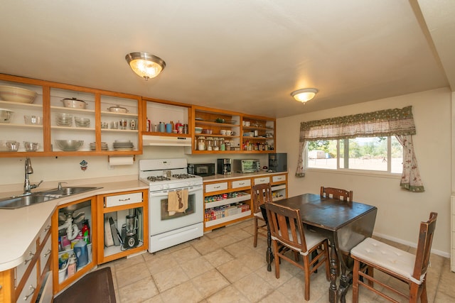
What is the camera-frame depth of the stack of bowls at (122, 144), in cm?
273.6
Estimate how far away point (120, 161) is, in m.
2.785
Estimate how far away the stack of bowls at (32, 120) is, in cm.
218.4
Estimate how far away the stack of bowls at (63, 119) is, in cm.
237.9
